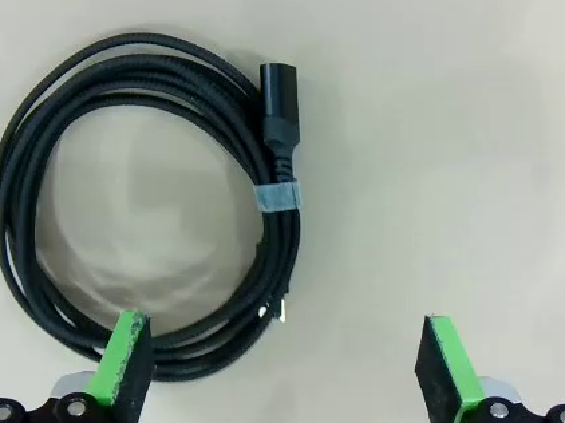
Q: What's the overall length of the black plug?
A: 0.045 metres
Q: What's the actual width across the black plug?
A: 0.014 metres
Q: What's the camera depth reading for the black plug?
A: 0.180 metres
